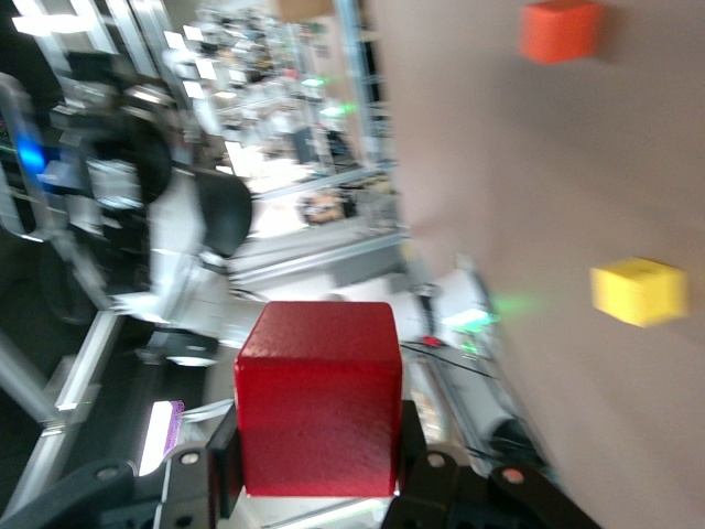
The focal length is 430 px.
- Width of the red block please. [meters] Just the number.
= 0.049
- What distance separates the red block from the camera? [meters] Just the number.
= 0.126
